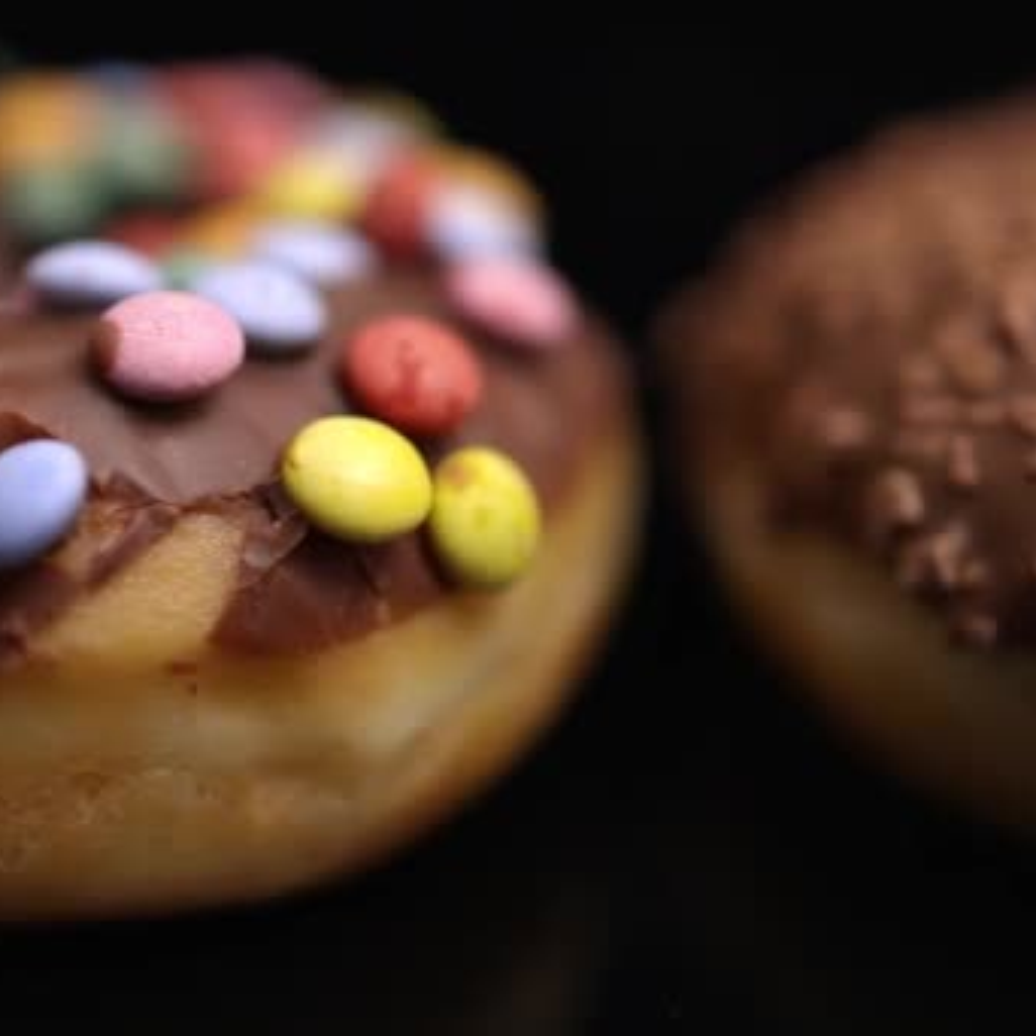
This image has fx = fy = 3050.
### please estimate depth for the pink candy at (x=168, y=346)
Answer in inches. Round it.
8

### Work out how far the orange candy at (x=413, y=374) is from the camera's viewpoint. Answer in inches. Round it.
9

### Verify: width of the orange candy at (x=413, y=374) > 1 in? Write 1 for yes and 0 for no.
0

### Would you say the pink candy at (x=168, y=346) is wider than 0.8 in? Write 1 for yes and 0 for no.
0

### width check, the yellow candy at (x=355, y=480) vs 1 in: is it wider
Write 1 for yes and 0 for no.
0

